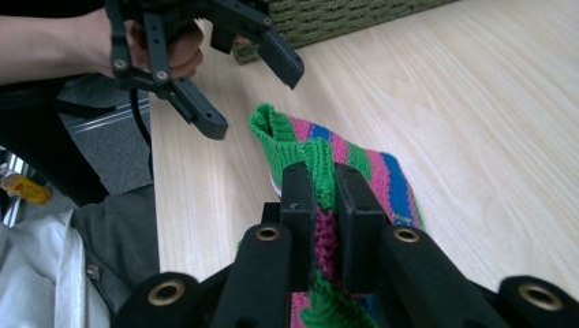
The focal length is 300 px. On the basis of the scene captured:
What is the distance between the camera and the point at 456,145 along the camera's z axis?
9.63 inches

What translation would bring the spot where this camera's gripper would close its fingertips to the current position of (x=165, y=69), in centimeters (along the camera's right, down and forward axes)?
(-8.4, -6.4, 6.7)

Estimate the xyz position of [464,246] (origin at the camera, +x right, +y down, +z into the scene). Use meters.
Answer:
(0.121, 0.057, 0.203)

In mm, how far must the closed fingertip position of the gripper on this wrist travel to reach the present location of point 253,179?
150

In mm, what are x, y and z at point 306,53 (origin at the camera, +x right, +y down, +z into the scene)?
(20, -123, 333)

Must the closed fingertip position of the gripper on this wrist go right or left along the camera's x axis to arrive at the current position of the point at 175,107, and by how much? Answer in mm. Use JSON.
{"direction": "left", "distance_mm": 80}

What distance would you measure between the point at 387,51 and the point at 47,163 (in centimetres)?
47.1

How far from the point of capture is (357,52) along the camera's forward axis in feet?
1.057

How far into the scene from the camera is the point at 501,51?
292 millimetres

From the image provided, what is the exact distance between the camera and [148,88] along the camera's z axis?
0.180m

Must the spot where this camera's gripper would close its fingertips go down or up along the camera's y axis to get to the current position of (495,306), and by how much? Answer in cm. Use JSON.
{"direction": "down", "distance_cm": 2.1}

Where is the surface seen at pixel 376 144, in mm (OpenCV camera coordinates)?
(75, -17, 257)

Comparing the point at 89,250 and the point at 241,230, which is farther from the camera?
the point at 89,250

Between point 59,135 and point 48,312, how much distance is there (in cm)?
23.4

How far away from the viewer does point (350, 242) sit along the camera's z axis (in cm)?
7.6

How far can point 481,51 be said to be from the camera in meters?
0.296

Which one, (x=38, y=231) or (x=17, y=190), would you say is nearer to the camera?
(x=38, y=231)

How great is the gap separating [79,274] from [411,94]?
1.267ft

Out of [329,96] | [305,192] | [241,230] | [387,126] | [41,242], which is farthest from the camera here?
[41,242]

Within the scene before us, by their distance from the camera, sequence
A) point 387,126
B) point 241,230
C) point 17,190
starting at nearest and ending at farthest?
1. point 241,230
2. point 387,126
3. point 17,190

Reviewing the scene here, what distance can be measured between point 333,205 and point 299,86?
0.234 metres

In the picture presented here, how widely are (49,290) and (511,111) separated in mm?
469

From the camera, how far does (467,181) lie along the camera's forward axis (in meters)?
0.227

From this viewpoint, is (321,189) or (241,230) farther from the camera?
(241,230)

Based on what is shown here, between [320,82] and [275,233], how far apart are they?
0.846 feet

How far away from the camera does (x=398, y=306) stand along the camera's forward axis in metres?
0.065

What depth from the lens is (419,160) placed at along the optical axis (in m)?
0.243
